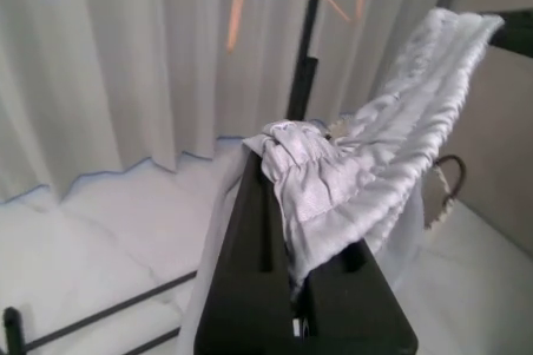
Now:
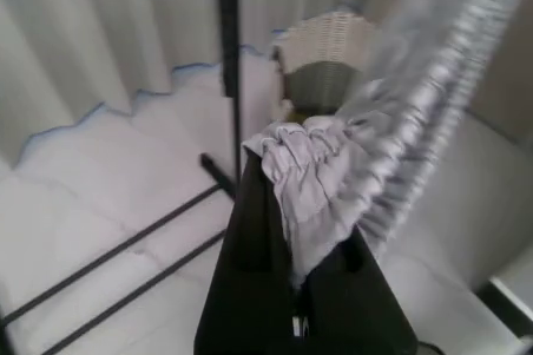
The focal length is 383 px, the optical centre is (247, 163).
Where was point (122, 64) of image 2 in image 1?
[177, 126]
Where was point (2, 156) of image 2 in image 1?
[54, 190]
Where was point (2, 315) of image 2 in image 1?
[26, 341]
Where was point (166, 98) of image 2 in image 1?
[207, 163]
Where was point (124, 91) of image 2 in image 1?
[173, 149]
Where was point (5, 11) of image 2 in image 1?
[97, 68]
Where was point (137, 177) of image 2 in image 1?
[171, 230]
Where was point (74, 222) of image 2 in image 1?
[108, 262]
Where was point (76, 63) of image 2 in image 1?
[138, 119]
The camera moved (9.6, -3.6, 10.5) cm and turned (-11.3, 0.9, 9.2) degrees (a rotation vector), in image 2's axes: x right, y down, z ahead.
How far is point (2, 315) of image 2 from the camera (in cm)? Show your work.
In image 1: (26, 341)
Lens distortion: small
With the camera's turn undone = (26, 341) rotated by (11.3, -0.9, -9.2) degrees = (58, 288)
Disparity in x = 58 − 2 = 56 px
Pixels from centre = 58 − 247 = -189 px
Depth = (focal length × move right − pixels from centre × move ahead) ÷ disparity = (383 × 9.6 − (-189) × 10.5) ÷ 56 = (3676.8 − (-1984.5)) ÷ 56 = 5661.3 ÷ 56 = 101.1 cm
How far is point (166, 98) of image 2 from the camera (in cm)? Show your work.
In image 1: (207, 163)
Lens distortion: small
With the camera's turn undone = (207, 163) rotated by (11.3, -0.9, -9.2) degrees = (195, 94)
Disparity in x = 195 − 166 = 29 px
Pixels from centre = 195 − 247 = -52 px
Depth = (focal length × move right − pixels from centre × move ahead) ÷ disparity = (383 × 9.6 − (-52) × 10.5) ÷ 29 = (3676.8 − (-546)) ÷ 29 = 4222.8 ÷ 29 = 145.6 cm
